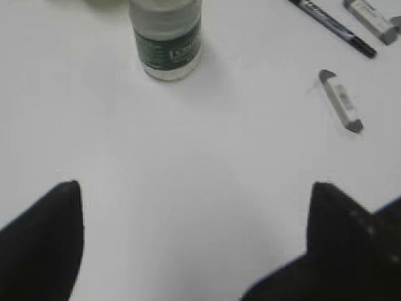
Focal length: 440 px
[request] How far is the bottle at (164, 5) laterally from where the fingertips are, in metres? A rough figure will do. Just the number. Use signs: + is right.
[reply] -0.02
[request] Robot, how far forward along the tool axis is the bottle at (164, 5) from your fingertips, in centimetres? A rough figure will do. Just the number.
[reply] 22
